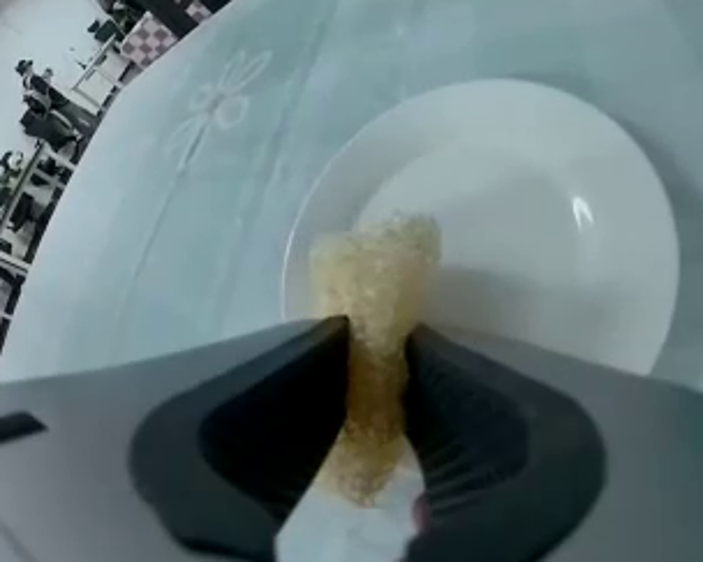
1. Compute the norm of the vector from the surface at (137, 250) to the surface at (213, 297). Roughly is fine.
15 centimetres
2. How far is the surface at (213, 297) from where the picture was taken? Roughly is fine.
22 centimetres
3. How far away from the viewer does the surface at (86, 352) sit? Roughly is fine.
32 centimetres
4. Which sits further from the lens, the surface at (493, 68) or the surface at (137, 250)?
the surface at (137, 250)
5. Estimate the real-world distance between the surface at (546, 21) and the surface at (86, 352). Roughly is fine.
46 centimetres
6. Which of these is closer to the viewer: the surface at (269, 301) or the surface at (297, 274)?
the surface at (297, 274)
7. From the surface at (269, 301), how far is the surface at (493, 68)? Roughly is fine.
17 centimetres
